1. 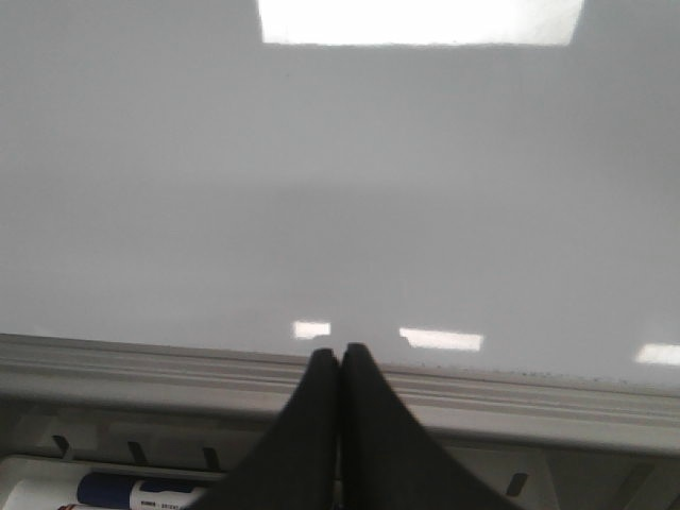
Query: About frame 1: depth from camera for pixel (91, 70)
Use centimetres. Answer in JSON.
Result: {"answer_cm": 22.2}
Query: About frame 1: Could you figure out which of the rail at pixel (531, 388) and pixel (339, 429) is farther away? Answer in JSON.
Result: {"answer": "rail at pixel (531, 388)"}
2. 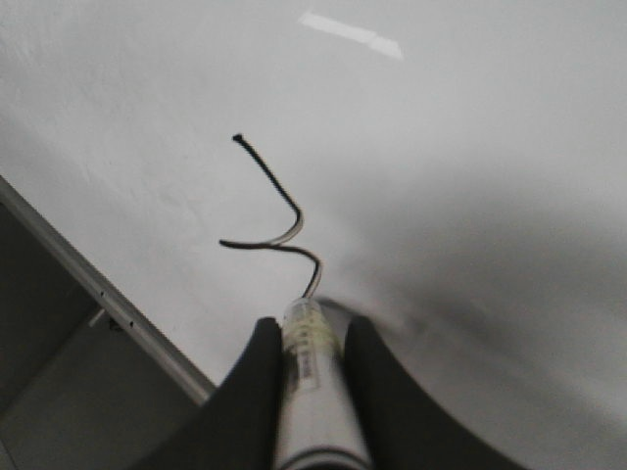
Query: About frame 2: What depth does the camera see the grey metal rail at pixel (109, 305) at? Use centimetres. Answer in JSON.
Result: {"answer_cm": 29.5}
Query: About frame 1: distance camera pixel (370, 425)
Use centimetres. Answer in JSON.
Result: {"answer_cm": 8.2}
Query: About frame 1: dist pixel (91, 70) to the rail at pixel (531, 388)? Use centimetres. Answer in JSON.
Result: {"answer_cm": 23.4}
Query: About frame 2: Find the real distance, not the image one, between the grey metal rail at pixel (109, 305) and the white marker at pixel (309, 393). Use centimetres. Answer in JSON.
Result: {"answer_cm": 25.2}
